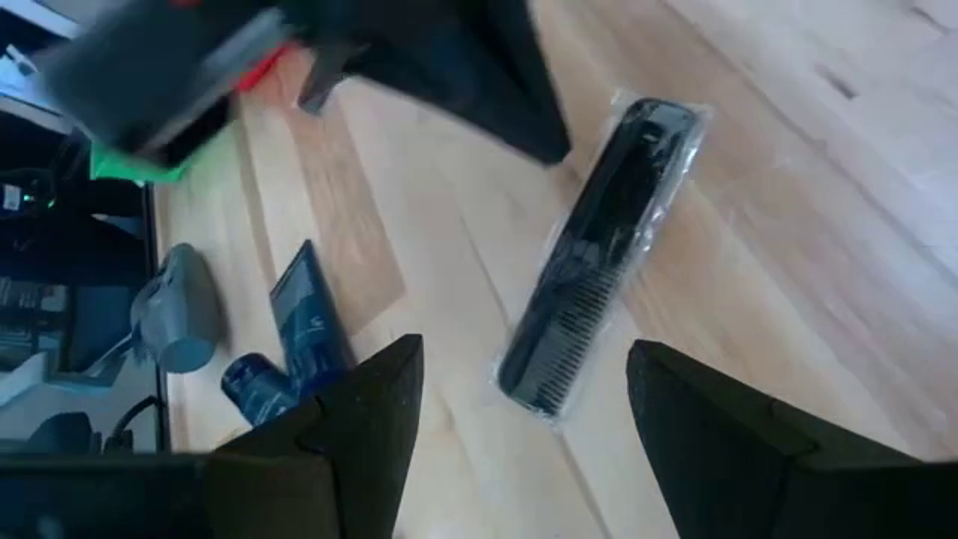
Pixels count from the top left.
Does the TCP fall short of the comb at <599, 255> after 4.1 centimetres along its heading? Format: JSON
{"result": true}

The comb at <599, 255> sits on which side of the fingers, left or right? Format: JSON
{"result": "right"}

